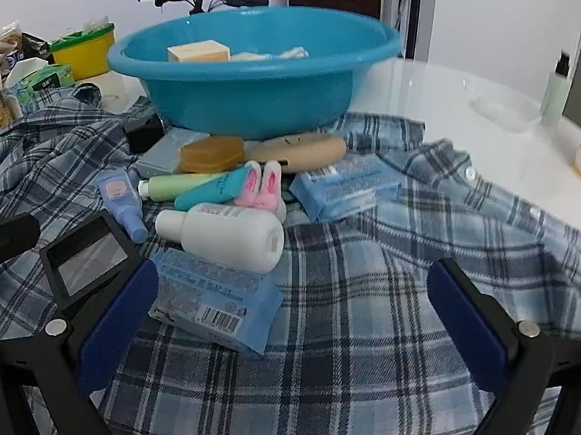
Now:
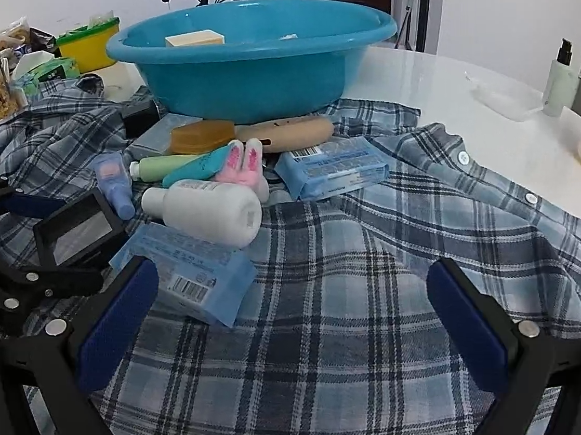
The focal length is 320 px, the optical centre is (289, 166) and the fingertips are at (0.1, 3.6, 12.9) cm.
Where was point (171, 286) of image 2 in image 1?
[199, 317]
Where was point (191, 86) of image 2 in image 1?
[197, 100]
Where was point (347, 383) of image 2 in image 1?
[378, 400]
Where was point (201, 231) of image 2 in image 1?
[225, 258]
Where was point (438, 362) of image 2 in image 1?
[459, 375]
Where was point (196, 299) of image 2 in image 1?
[227, 329]
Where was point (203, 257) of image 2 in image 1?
[231, 285]
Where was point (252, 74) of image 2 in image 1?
[262, 90]
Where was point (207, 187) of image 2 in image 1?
[229, 213]
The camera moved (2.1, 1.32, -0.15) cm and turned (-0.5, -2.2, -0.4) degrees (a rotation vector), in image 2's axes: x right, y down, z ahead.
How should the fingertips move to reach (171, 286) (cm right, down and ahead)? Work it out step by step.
In image 1: (199, 317)
Lens distortion: too large to triangulate
Depth ≈ 15.0 cm
Right of the camera ≈ -6.2 cm
Down from the camera ≈ 6.2 cm
From the fingertips = (right, down, depth) - fingertips = (-6.2, 6.2, 15.0) - (0.1, 3.6, 12.9) = (-6.3, 2.6, 2.1) cm
Is that point where the fingertips would close? no
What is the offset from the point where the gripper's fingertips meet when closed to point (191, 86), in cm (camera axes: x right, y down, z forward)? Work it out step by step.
In image 1: (197, 100)
Lens distortion: too large to triangulate
Depth ≈ 27.1 cm
Right of the camera ≈ -8.8 cm
Down from the camera ≈ -7.2 cm
From the fingertips = (right, down, depth) - fingertips = (-8.8, -7.2, 27.1) - (0.1, 3.6, 12.9) = (-8.9, -10.8, 14.2) cm
Is that point where the fingertips would close? no
